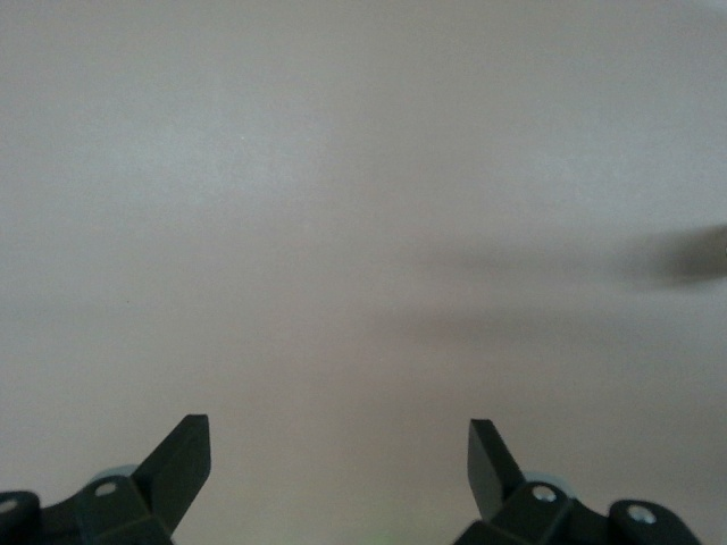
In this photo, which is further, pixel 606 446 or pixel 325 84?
pixel 606 446

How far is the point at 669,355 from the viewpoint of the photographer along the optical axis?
2.067 ft

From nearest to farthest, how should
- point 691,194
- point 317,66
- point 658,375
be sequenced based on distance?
point 317,66 → point 691,194 → point 658,375

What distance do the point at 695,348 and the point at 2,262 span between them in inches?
38.26

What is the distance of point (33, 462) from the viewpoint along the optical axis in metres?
0.64

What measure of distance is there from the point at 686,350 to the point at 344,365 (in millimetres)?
493

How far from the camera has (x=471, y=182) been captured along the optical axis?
583 millimetres

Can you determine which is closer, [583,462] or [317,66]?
[317,66]

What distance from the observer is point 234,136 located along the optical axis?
0.57 metres

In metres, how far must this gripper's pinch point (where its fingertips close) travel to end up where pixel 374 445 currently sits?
0.51

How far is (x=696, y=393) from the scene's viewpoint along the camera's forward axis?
0.64 m

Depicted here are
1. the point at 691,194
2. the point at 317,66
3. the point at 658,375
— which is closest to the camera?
the point at 317,66

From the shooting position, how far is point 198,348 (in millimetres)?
612

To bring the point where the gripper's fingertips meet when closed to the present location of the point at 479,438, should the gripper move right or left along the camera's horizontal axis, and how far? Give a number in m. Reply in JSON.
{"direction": "right", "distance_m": 0.045}

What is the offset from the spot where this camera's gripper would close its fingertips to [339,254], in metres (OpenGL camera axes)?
(-0.027, 0.093, -0.430)

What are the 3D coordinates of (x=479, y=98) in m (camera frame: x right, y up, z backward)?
(0.146, 0.231, -0.566)

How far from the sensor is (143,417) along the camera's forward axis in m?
0.63

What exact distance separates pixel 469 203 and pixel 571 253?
0.16 metres

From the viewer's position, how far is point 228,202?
58.0 centimetres

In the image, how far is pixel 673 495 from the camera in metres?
0.67

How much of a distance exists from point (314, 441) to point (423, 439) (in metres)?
0.16

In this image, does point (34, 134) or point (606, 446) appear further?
point (606, 446)

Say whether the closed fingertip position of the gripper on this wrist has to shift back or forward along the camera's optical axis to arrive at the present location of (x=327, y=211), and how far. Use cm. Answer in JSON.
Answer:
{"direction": "forward", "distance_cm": 42.1}

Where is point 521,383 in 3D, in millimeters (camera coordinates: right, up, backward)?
(223, -152, -631)

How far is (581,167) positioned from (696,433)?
1.435 ft

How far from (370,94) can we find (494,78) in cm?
16.0

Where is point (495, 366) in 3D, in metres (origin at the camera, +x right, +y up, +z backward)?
(0.183, -0.126, -0.626)
